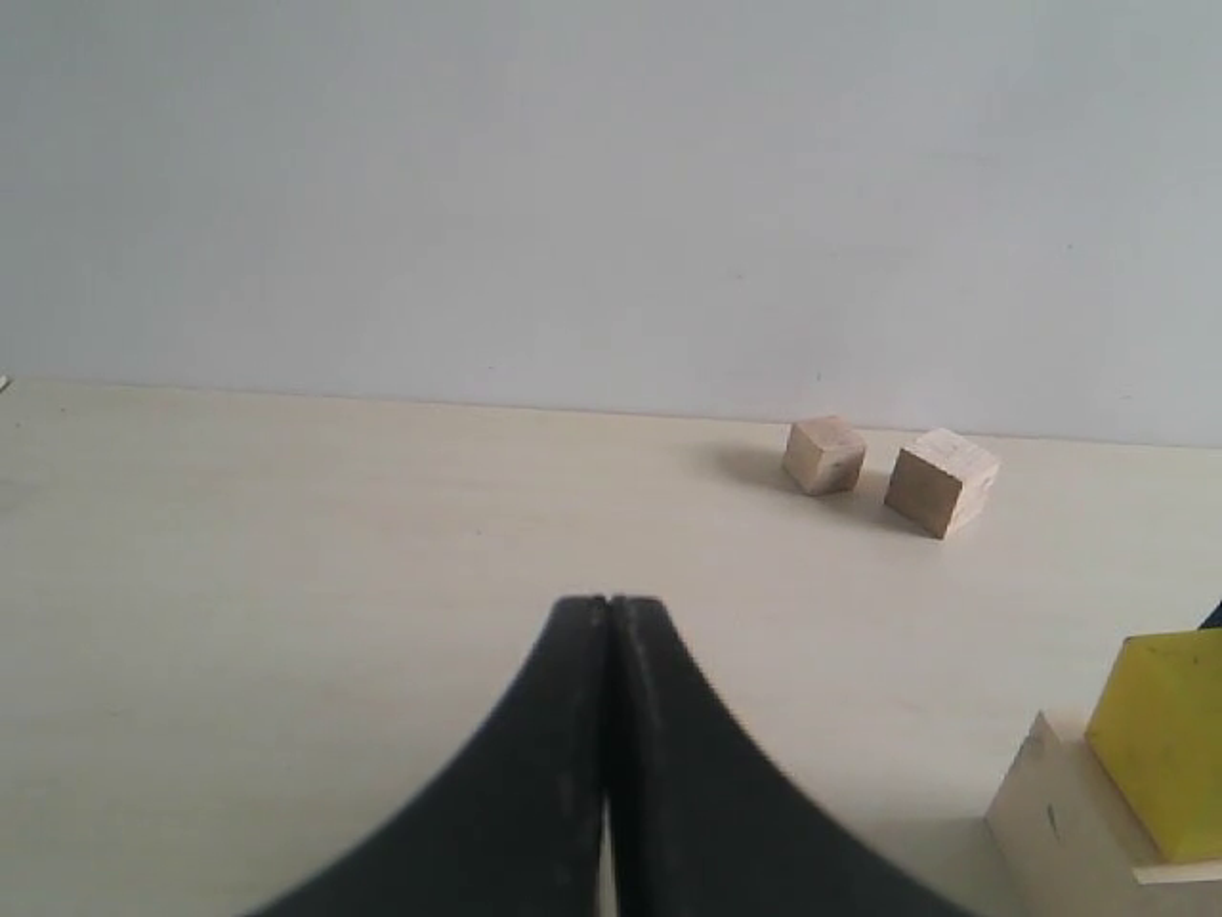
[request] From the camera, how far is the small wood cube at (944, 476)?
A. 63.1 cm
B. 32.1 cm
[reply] A. 63.1 cm
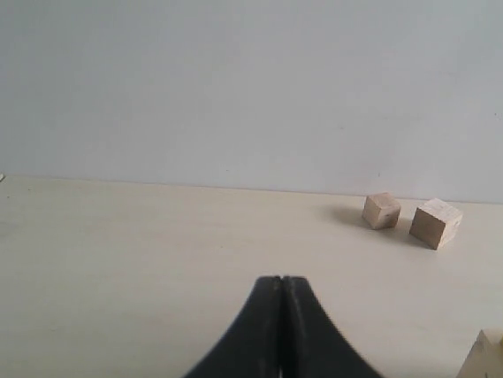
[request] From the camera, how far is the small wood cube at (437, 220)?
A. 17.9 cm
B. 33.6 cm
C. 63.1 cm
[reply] C. 63.1 cm
